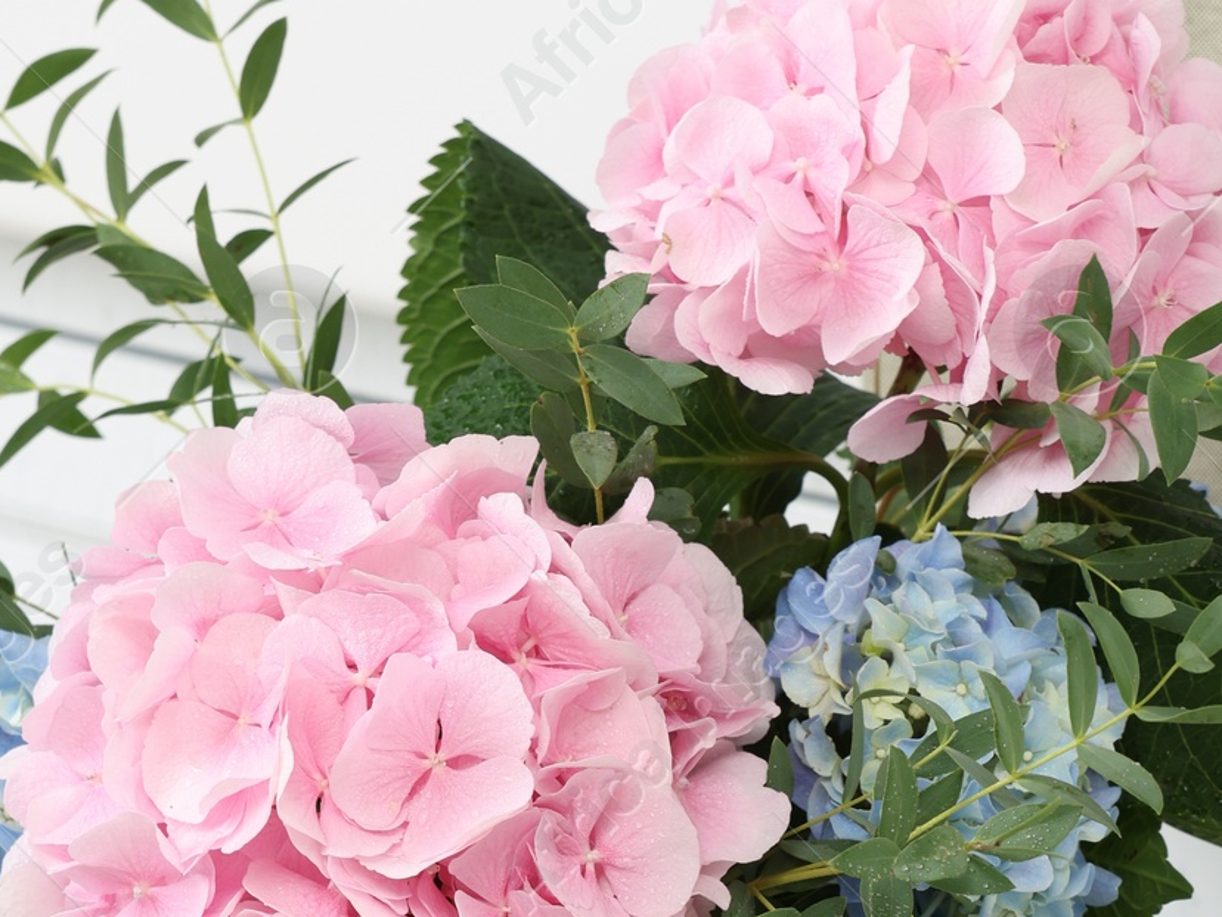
Tell me the distance between the camera and the pink hydrangea flower located at <385, 784>. (Unit: m) 1.24
In three-dimensional space, how far apart are the spot at <753, 821> and the pink hydrangea flower located at <385, 784>? (Unit: m) 0.09
The spot at <753, 821> is how far from the camera? (Unit: m) 1.29
How far would I have to move to get from the spot at <870, 299> to the spot at <645, 362> in a straight line? (Unit: m) 0.05
Estimate how far from the lens the spot at <645, 362> is. (Unit: m) 1.31
Estimate depth: the spot at <322, 861>. (Unit: m) 1.24
Tell me the distance between the camera and the spot at <870, 299>. (Unit: m) 1.32
